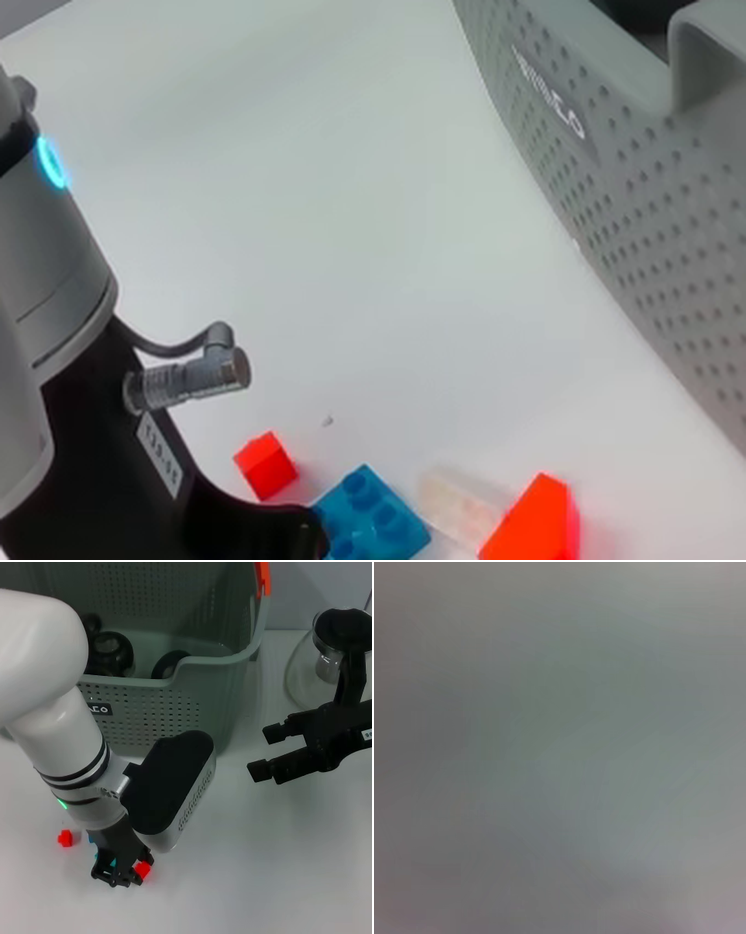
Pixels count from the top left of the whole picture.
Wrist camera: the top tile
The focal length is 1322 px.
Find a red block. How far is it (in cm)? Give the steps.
Location: (265, 462)
Endpoints: (250, 440), (282, 490)
Size in pixels = √((282 - 250)² + (490 - 440)²) = 59 px
Real size ≈ 1.9 cm
Depth = focal length · real size / size in pixels = 1322 · 1.9 / 59 = 42.6 cm
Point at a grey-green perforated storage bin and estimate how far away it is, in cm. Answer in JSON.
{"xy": [703, 154], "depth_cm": 26.7}
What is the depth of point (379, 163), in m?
0.54
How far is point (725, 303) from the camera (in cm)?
31.1
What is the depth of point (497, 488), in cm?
39.9
